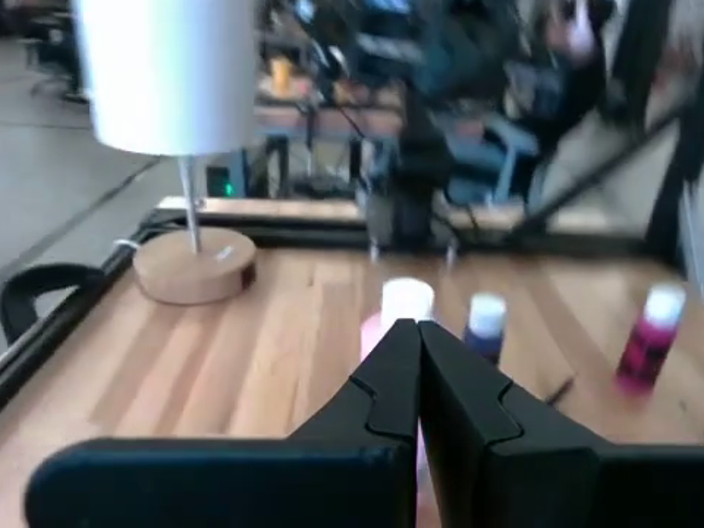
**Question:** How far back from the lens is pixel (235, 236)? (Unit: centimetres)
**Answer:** Pixel (235, 236) sits 61.8 centimetres from the camera.

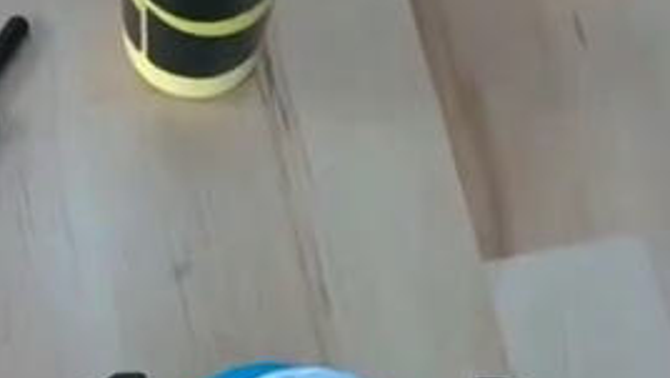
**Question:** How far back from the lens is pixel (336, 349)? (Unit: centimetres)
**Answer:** Pixel (336, 349) sits 18.6 centimetres from the camera.

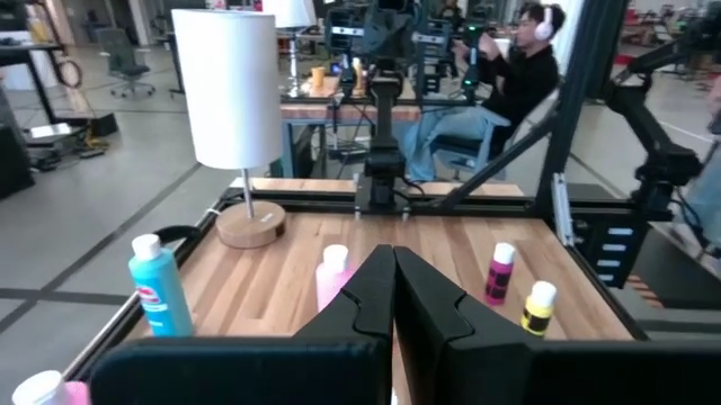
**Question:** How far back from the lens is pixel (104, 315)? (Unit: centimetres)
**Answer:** Pixel (104, 315) sits 169.8 centimetres from the camera.

